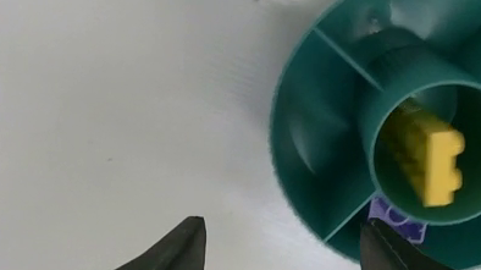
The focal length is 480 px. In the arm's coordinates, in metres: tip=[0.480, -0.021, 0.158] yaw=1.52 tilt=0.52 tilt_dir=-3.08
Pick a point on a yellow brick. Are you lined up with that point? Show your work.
Yellow brick: pixel (429, 152)
Spot straight below the gripper: (298, 112)
Offset right in the image ≈ 0.056 m
Offset up in the image ≈ 0.008 m, ignoring height (the point only appears below the landing spot because of the viewpoint)
Image right, in the arm's axes = (cos(yaw), sin(yaw)) = (cos(1.52), sin(1.52)) = (0.051, 0.999)
Image up, in the arm's axes = (-sin(yaw), cos(yaw)) = (-0.999, 0.051)
Move = offset right × image right + offset up × image up = 0.056 × (0.051, 0.999) + 0.008 × (-0.999, 0.051) = (-0.005, 0.056) m
Goal = tip + move = (0.480, -0.021) + (-0.005, 0.056) = (0.475, 0.035) m
Distance to move = √((-0.005)² + 0.056²) = 0.056 m
Lined up (within 0.02 m)? 0.056 ≥ 0.02, so no
